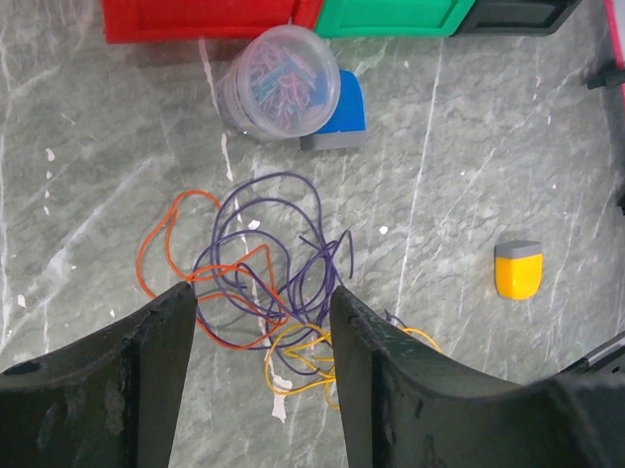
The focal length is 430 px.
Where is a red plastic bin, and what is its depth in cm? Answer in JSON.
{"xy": [141, 20], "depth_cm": 21.3}
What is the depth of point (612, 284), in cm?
50.6
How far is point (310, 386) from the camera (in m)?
0.329
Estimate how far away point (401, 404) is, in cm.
6.4
